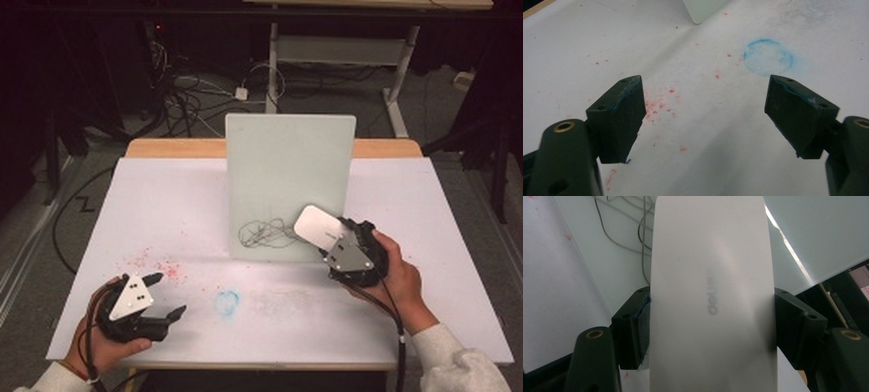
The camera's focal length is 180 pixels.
Question: Calculate the distance from the eraser @ (711, 298) to the spot at (663, 329). Spell it out.
Answer: Twenty-eight millimetres

Question: Say the depth of the spot at (735, 331). Spell it out.
Answer: Eighty-five millimetres

Question: Depth estimate for the spot at (663, 329), please. Spell it out.
Answer: Eighty-six millimetres

Question: Which one's nearer, the eraser @ (711, 298) or the spot at (815, 295)?
Answer: The eraser @ (711, 298)

Question: How far back from the lens is the spot at (814, 316)? Spell it out.
Answer: Seventy-one millimetres

